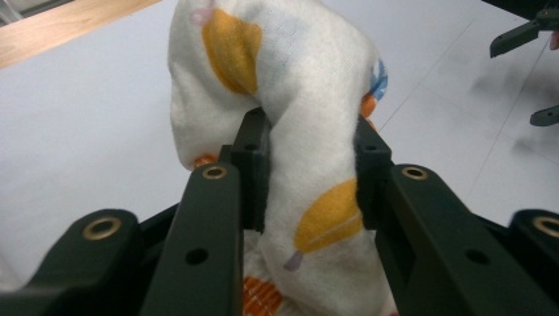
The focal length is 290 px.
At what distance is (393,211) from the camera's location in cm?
7.9

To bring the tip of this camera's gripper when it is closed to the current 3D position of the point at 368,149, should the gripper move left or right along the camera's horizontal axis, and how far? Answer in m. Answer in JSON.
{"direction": "right", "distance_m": 0.017}

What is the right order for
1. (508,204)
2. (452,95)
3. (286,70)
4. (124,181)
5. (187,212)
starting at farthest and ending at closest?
(452,95) > (508,204) > (124,181) > (286,70) > (187,212)

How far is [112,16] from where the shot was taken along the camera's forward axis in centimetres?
34.6

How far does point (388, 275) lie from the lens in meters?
0.08

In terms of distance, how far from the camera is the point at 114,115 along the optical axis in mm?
251

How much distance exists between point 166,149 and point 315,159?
0.615 ft

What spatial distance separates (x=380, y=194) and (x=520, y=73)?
0.38 metres

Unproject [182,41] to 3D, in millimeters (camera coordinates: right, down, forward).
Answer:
(-35, -42, 103)

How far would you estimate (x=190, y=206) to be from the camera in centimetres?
6.6

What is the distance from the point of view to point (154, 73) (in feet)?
0.93

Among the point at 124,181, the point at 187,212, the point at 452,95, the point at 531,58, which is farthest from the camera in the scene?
the point at 531,58

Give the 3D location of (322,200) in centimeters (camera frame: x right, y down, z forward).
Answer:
(1.2, 1.2, 8.1)

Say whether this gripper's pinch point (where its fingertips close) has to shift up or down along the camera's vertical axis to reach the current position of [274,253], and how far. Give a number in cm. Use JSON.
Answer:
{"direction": "down", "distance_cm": 2.7}

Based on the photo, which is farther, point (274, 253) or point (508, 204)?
point (508, 204)

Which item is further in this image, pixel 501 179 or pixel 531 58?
pixel 531 58

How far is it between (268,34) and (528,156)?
1.018 ft

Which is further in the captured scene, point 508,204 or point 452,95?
point 452,95

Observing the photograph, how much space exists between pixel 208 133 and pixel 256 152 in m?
0.04

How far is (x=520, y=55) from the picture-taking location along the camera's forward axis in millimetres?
362

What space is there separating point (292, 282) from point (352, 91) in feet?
0.20

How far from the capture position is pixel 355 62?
89mm

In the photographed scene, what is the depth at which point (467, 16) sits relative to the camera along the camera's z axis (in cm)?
40.0

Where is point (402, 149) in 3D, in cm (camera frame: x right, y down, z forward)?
(11.3, -0.8, 26.1)

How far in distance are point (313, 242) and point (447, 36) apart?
0.40m

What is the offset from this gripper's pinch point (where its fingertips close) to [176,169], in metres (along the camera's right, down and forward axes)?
(-0.093, 0.007, 0.118)

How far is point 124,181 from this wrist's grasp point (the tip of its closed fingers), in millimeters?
169
